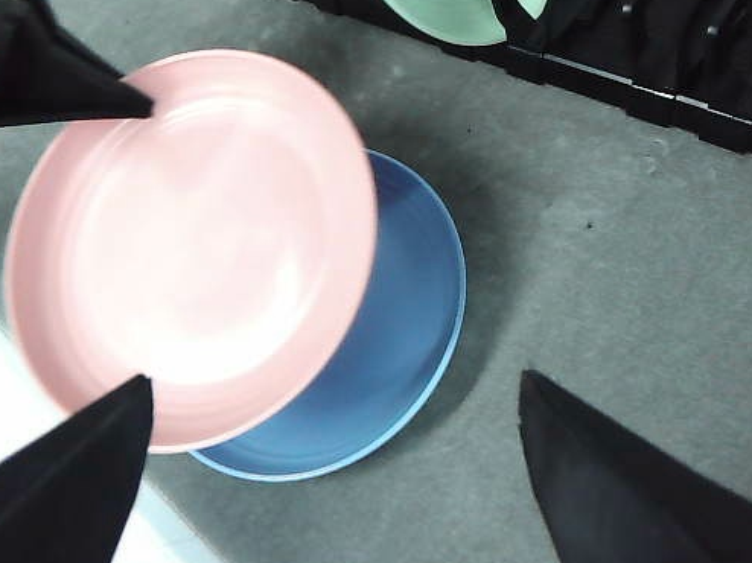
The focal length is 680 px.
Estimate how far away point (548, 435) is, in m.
0.105
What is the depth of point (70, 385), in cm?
33.8
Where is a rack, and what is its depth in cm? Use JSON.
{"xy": [688, 67], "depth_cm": 35.9}
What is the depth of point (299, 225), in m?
0.339
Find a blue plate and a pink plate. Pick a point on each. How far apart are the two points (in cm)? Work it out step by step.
Blue plate: at (404, 326), depth ≈ 36.9 cm
Pink plate: at (200, 241), depth ≈ 36.0 cm
Difference in the image plane ≈ 11.7 cm
Depth difference = 36.9 - 36.0 = 0.9 cm
Total distance = sqrt(difference in the image plane^2 + depth difference^2) = sqrt(11.7^2 + 0.9^2) = 11.7 cm
